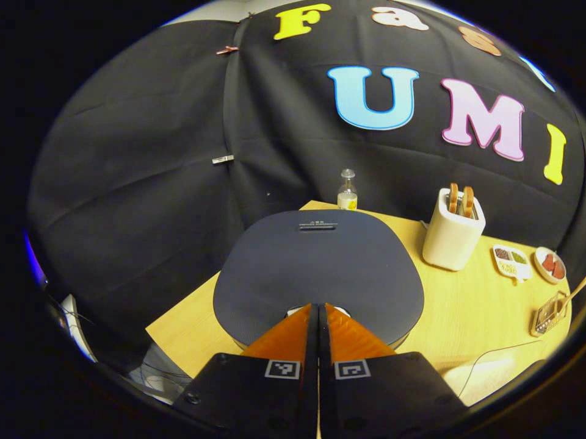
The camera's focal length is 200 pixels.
(1) In this image, is the rice cooker located at <318, 261> over 40 centimetres away from the camera?
Solution: nope
(2) From where the camera stands, is the white toaster located at <454, 238> or the spot at pixel <314, 185> closer?
Solution: the white toaster located at <454, 238>
(3) Of the spot at pixel <405, 330> and the spot at pixel <217, 91>, which one is farther from the camera?
Solution: the spot at pixel <217, 91>
(4) How far is the spot at pixel <405, 330> away from the rice cooker located at <318, 261>? I need it in centimetres.
Solution: 10.4 centimetres
(5) how far away is the spot at pixel <358, 78> from the camera in this shot
I need it in centimetres.
Solution: 49.9 centimetres
(6) How much distance lies between the spot at pixel <339, 335> and the spot at pixel <433, 149>, point to point? I need it in centimetres.
Solution: 69.9 centimetres
